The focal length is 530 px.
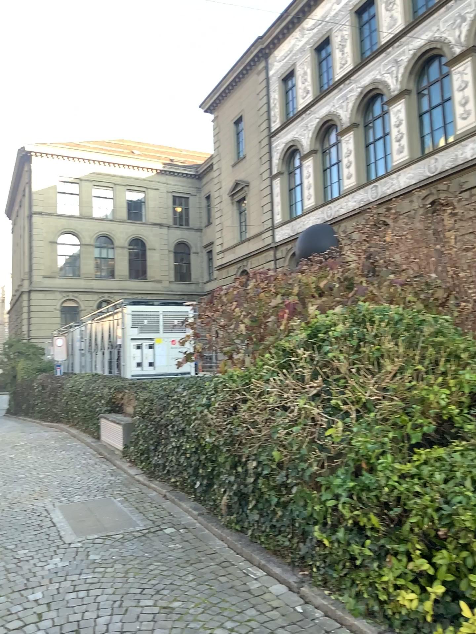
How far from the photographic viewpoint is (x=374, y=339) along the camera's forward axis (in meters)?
4.00

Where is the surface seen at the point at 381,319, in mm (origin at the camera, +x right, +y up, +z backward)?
(1132, -73, -4121)

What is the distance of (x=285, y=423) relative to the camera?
4219 mm

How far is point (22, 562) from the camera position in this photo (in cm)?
428

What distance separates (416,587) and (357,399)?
4.21ft

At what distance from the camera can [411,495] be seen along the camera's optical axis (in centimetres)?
302

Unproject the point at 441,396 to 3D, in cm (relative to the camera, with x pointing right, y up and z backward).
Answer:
(130, -55, -336)

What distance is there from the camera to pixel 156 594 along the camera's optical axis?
364 cm

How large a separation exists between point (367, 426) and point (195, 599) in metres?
1.64

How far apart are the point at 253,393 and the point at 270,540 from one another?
1.21 m

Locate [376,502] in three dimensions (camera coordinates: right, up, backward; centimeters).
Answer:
(85, -117, -319)

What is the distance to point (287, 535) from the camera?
3975mm

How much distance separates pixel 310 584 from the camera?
3600 millimetres

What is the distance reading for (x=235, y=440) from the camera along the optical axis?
16.3ft

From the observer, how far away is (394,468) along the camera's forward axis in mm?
3211
